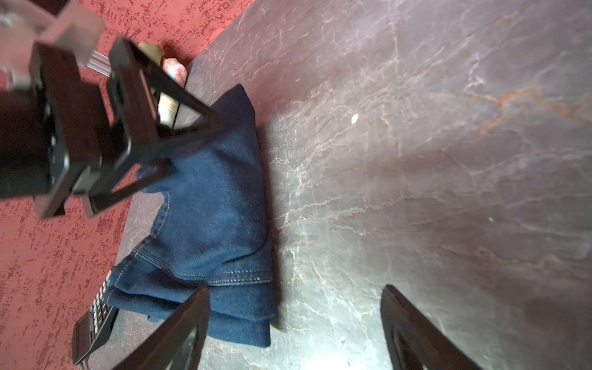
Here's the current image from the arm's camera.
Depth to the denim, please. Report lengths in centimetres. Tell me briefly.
Maybe 20.0cm.
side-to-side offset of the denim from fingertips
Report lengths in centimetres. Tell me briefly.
I'd say 8.4cm to the left.
